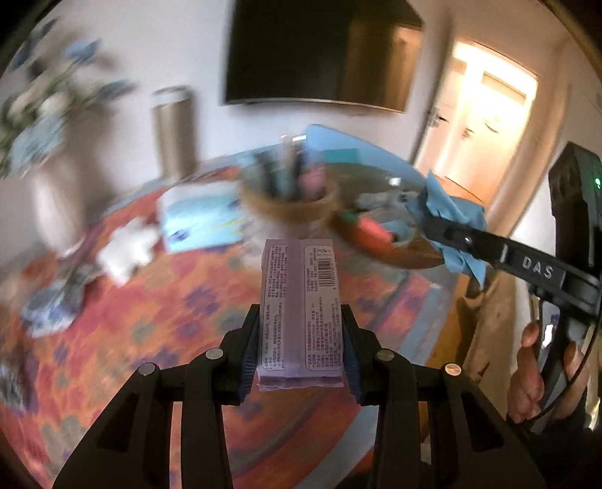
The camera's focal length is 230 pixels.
1. Across, is the purple pack bigger than 50 mm?
nope
2. Which sits closer to the camera, the blue cloth @ x=433, y=201 or the purple pack, in this frame?
the purple pack
3. The blue cloth @ x=433, y=201 is how far from the purple pack @ x=300, y=313?
136 mm
